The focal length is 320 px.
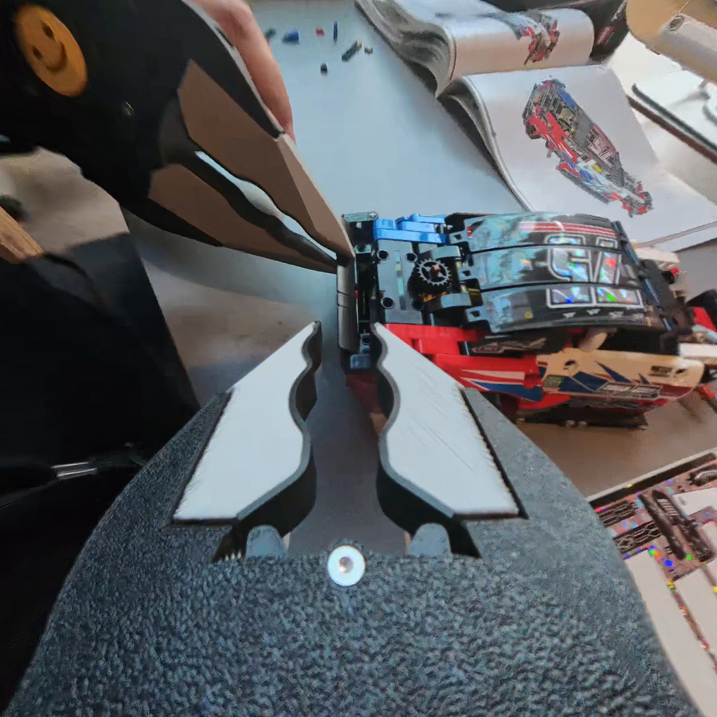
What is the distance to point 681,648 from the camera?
0.525 ft

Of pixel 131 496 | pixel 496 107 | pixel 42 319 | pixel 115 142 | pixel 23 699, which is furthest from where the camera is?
pixel 496 107

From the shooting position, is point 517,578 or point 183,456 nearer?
point 517,578

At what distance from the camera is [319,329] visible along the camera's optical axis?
0.432 feet

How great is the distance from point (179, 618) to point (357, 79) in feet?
1.559

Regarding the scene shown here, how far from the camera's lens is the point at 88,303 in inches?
10.36

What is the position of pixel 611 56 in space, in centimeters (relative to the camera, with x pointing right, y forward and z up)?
(36.4, 47.9, 43.6)

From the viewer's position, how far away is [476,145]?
1.095ft

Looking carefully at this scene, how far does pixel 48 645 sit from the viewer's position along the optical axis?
1.79 inches

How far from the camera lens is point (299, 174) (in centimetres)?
14.8

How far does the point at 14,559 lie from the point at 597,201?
0.502 meters

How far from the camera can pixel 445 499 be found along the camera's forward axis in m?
0.066

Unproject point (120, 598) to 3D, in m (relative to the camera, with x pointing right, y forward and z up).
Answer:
(-0.038, 0.050, -0.038)

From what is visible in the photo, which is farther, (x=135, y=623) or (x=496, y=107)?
(x=496, y=107)

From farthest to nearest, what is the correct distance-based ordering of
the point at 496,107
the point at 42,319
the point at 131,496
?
1. the point at 496,107
2. the point at 42,319
3. the point at 131,496

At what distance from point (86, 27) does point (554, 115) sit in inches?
15.42

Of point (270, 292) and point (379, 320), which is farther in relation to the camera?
point (270, 292)

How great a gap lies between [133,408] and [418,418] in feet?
0.739

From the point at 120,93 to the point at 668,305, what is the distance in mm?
286

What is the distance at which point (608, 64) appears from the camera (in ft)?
1.528

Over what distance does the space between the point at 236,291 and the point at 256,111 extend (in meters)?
0.110

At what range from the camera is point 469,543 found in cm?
6.1

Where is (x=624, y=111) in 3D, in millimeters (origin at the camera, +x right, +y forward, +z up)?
(287, 359, 267)
